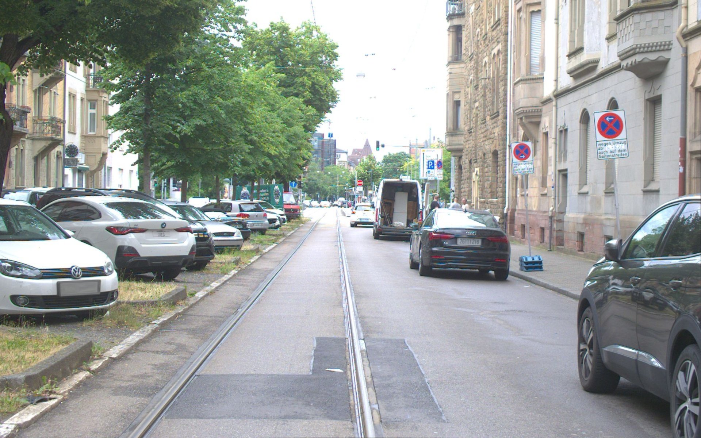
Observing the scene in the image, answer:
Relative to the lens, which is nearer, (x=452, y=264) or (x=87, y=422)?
(x=87, y=422)

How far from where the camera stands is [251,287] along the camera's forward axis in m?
21.0

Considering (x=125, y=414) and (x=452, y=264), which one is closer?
(x=125, y=414)

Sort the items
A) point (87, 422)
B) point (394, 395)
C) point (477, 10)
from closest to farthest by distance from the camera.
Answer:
point (87, 422), point (394, 395), point (477, 10)

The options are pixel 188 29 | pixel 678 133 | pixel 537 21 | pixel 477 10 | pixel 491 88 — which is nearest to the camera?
pixel 188 29

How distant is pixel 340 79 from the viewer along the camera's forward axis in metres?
78.8

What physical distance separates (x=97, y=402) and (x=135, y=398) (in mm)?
361

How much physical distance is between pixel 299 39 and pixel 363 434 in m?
70.6

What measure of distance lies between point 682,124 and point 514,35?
23.8 metres

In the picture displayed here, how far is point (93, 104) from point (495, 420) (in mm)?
70289

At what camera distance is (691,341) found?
7.62 meters

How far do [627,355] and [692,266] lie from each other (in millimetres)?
1297

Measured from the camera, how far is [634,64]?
87.3 ft

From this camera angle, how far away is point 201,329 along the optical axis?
1433cm

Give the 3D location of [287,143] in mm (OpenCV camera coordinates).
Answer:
(-2278, -2643, 46786)

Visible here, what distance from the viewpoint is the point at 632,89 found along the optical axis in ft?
95.1

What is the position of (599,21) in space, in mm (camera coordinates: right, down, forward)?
(6359, -4856, 31671)

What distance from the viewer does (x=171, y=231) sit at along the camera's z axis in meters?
21.2

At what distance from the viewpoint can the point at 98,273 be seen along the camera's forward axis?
14160 mm

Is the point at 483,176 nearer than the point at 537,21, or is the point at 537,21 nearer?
the point at 537,21

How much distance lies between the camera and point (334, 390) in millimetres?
9745

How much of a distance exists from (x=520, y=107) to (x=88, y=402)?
39494mm

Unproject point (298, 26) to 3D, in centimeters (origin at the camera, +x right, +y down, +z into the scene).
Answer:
(-305, -1153, 7730)
